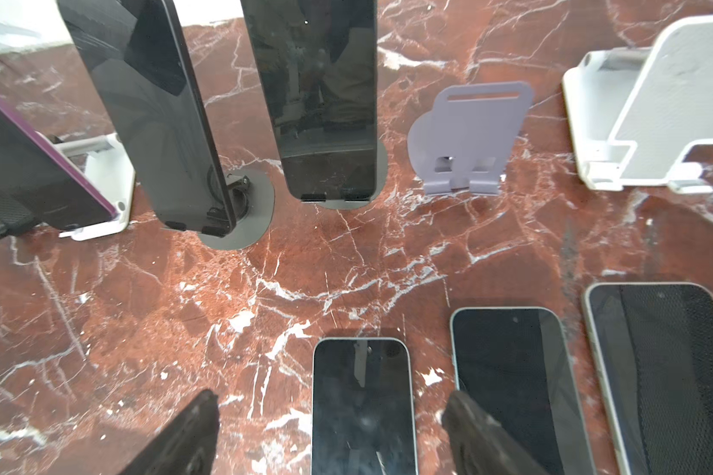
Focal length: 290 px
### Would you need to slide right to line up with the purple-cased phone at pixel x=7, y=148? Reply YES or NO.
NO.

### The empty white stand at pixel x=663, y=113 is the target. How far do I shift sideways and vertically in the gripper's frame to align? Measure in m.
Right: 0.218m and up: 0.071m.

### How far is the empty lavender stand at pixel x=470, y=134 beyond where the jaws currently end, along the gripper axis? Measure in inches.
5.9in.

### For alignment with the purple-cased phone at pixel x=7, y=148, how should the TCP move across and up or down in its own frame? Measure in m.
Left: 0.251m and up: 0.044m.

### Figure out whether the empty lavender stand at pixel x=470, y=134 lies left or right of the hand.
Right.

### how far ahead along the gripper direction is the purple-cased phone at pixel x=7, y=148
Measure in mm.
176mm.

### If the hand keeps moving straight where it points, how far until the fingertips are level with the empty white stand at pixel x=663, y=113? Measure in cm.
13.6cm.

